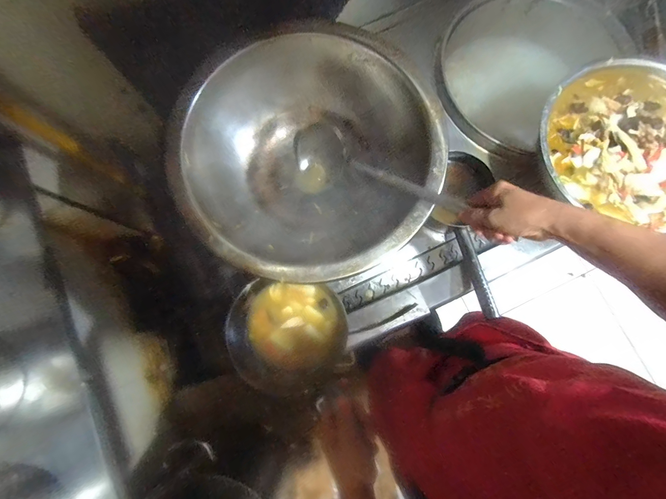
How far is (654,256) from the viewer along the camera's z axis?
0.342m

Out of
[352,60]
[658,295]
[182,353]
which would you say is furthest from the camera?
[182,353]

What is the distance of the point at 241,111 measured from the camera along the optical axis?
2.287ft

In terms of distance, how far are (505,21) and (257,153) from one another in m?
0.866

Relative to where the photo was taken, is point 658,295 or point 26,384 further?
point 26,384

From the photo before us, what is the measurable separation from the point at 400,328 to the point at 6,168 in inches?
32.10

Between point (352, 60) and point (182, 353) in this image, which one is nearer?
point (352, 60)

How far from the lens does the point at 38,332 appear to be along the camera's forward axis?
53.9 centimetres

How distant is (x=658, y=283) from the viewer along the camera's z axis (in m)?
0.344

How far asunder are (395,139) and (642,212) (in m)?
0.531

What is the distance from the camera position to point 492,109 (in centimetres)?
97.8

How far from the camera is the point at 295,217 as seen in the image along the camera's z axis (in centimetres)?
72.1

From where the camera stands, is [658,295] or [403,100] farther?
[403,100]

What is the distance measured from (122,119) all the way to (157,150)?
13.8 centimetres

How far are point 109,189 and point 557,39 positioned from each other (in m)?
1.457

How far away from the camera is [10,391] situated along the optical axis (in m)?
0.495

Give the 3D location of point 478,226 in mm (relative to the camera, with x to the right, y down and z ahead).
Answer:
(219, -35, 481)

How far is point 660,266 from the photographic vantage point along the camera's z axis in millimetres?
340

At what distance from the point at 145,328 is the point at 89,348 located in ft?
0.912

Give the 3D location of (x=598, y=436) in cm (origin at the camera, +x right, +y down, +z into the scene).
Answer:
(19.8, 13.9, 23.7)

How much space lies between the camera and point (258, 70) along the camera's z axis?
67.5cm

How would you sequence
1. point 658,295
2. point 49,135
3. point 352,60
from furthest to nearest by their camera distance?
point 49,135, point 352,60, point 658,295

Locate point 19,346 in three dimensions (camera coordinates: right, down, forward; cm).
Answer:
(-51.9, 16.0, 52.3)
